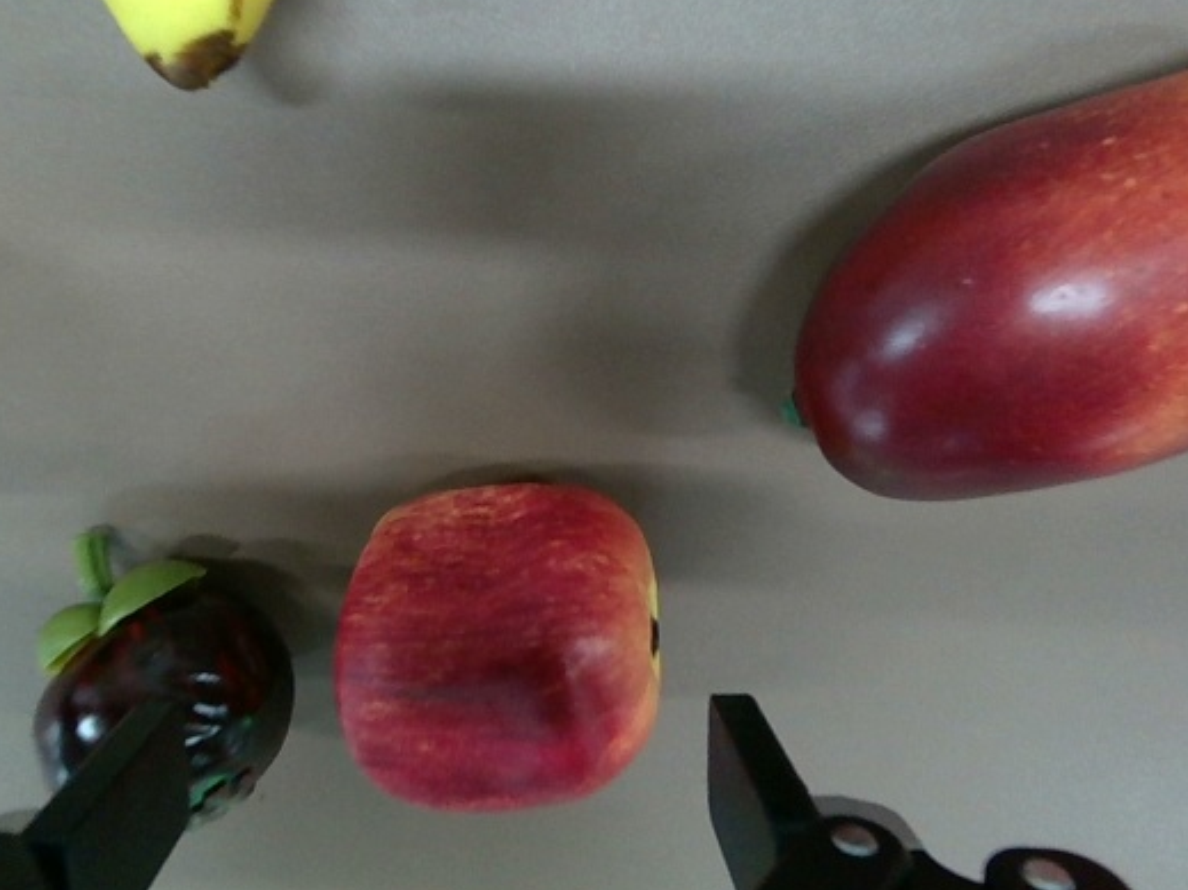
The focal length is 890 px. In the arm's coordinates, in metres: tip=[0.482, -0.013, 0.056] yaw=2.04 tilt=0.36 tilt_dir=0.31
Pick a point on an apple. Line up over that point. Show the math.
Apple: at (497, 618)
Going straight down, the gripper lands at: (456, 691)
Gap right in the image ≈ 0.008 m
Gap up in the image ≈ 0.012 m
Image right, in the arm's axes = (cos(yaw), sin(yaw)) = (cos(2.04), sin(2.04)) = (-0.452, 0.892)
Image up, in the arm's axes = (-sin(yaw), cos(yaw)) = (-0.892, -0.452)
Move = gap right · image right + gap up · image up = 0.008 · (-0.452, 0.892) + 0.012 · (-0.892, -0.452) = (-0.014, 0.002) m
Target = tip + move = (0.482, -0.013) + (-0.014, 0.002) = (0.468, -0.011) m
Length of the move = √((-0.014)² + 0.002²) = 0.014 m
Lined up to begin with (within 0.02 m)? 0.014 < 0.02, so yes
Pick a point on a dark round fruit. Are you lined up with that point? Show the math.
Dark round fruit: at (193, 648)
Going straight down, the gripper lands at: (456, 691)
Gap right in the image ≈ -0.063 m
Gap up in the image ≈ -0.014 m (as if seen from straight overhead; perspective puts the point's pixel above the landing spot)
Image right, in the arm's axes = (cos(yaw), sin(yaw)) = (cos(2.04), sin(2.04)) = (-0.452, 0.892)
Image up, in the arm's axes = (-sin(yaw), cos(yaw)) = (-0.892, -0.452)
Move = gap right · image right + gap up · image up = -0.063 · (-0.452, 0.892) + (-0.014) · (-0.892, -0.452) = (0.041, -0.050) m
Target = tip + move = (0.482, -0.013) + (0.041, -0.050) = (0.523, -0.063) m
Length of the move = √(0.041² + (-0.050)²) = 0.065 m
Lined up (within 0.02 m)? 0.065 ≥ 0.02, so no
